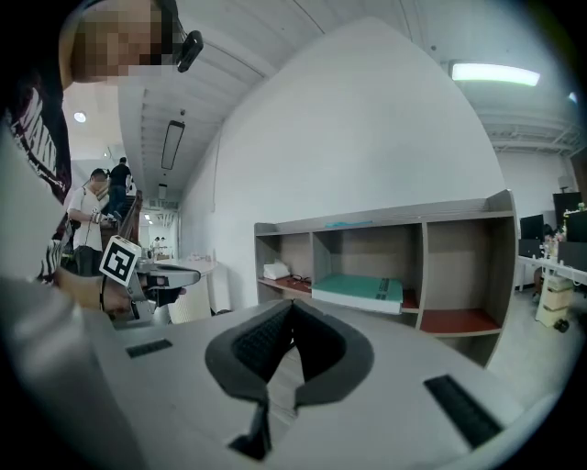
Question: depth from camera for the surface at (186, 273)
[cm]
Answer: approximately 23.1 centimeters

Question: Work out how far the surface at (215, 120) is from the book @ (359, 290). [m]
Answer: approximately 2.347 meters

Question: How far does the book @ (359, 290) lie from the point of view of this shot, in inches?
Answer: approximately 13.2 inches

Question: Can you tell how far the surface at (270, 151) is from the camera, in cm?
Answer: approximately 77.5 centimeters

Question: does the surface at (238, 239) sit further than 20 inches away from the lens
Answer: yes

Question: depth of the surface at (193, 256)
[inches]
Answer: approximately 53.3 inches

